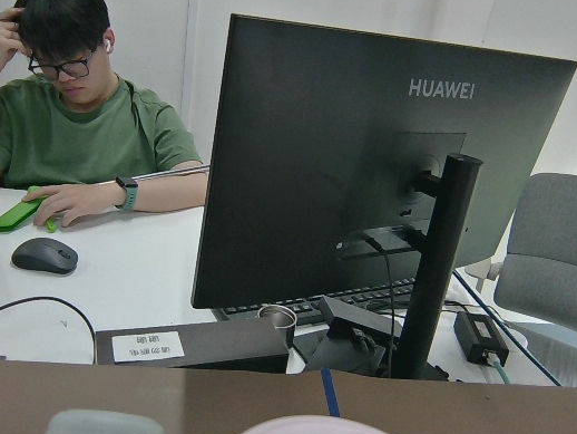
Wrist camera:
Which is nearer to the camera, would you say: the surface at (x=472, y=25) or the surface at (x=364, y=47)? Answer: the surface at (x=364, y=47)
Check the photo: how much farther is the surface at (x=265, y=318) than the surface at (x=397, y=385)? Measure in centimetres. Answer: 14.0 centimeters
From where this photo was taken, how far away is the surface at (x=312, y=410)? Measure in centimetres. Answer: 50.3 centimeters
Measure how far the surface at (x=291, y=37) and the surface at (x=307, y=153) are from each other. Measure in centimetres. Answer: 11.9 centimeters
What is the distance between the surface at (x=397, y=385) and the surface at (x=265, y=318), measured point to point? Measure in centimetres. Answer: 20.8 centimeters
